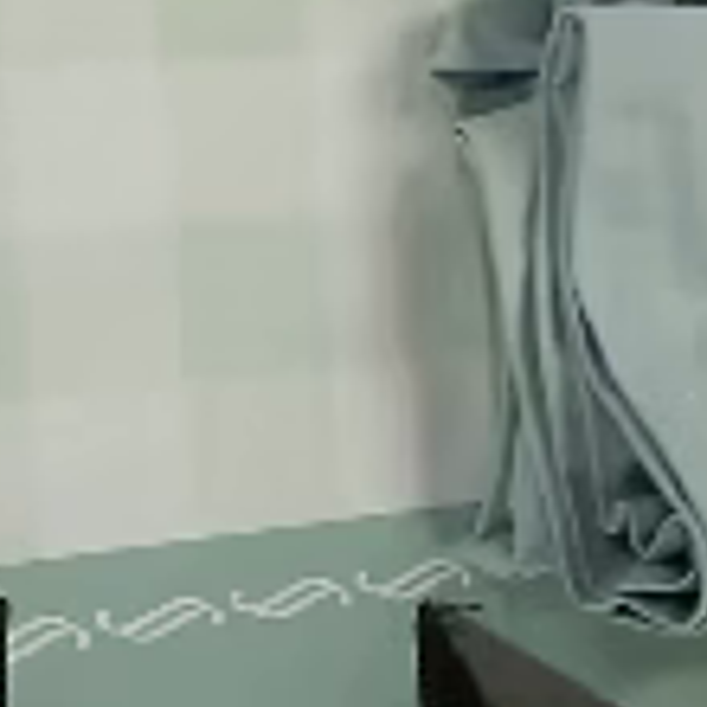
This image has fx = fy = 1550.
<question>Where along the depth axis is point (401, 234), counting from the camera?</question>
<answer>39.4 cm or so.</answer>
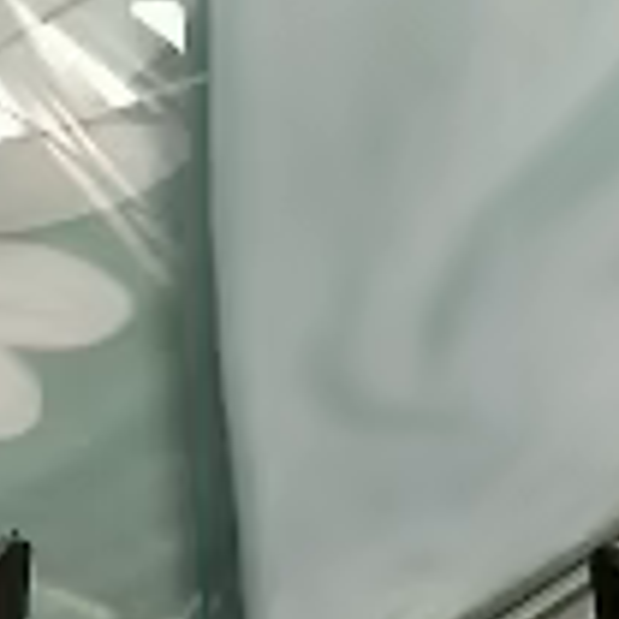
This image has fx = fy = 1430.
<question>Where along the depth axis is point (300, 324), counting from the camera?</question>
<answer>23.3 cm or so.</answer>
